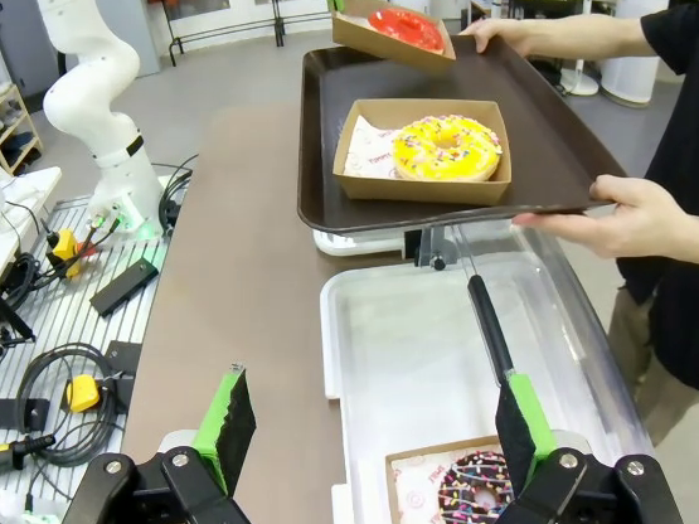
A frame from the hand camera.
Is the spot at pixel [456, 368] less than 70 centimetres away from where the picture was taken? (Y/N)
Y.
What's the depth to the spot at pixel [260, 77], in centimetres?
About 322.4 centimetres.
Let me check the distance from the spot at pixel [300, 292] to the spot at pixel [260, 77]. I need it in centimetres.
About 303.8 centimetres.
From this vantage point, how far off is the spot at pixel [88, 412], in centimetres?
About 65.6 centimetres.
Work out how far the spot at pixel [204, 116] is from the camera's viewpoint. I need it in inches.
About 112.8 inches.
